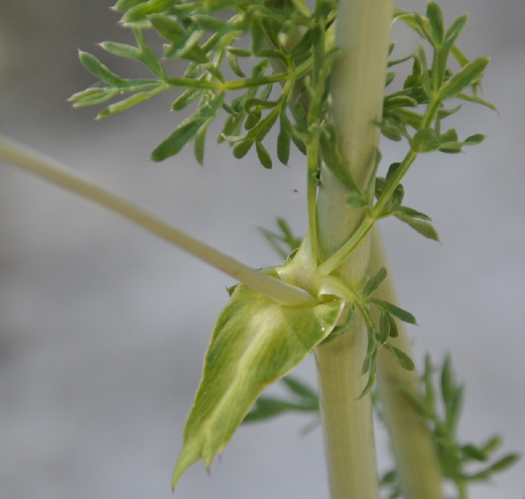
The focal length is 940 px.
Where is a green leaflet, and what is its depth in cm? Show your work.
Location: (248, 365)
Endpoints: (172, 484), (336, 298)
Apparent span = √((336 − 172)² + (484 − 298)²) = 248 px
True span ≈ 3.7 cm
Depth = focal length × true span ÷ apparent span = 940 × 3.7 ÷ 248 = 14.0 cm
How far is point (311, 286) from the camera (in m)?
0.146
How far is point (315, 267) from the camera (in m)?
0.145
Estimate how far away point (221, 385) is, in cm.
14.1
